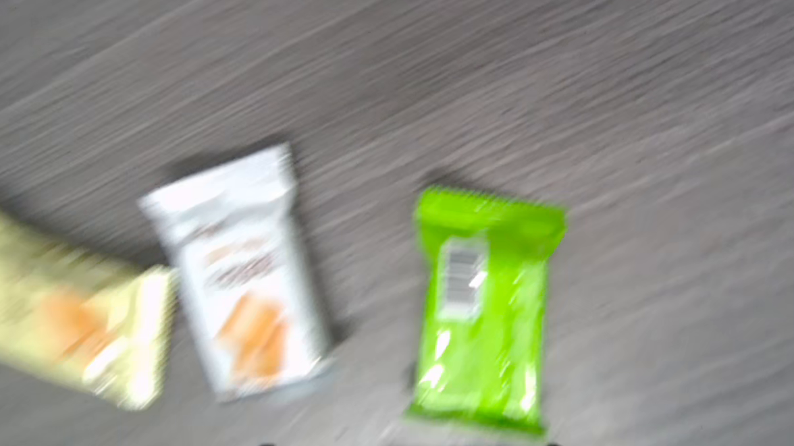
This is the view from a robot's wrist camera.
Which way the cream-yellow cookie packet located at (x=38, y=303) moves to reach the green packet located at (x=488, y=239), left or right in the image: right.
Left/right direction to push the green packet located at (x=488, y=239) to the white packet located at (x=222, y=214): left.
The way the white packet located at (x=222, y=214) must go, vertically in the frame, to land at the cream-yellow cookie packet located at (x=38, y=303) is down.
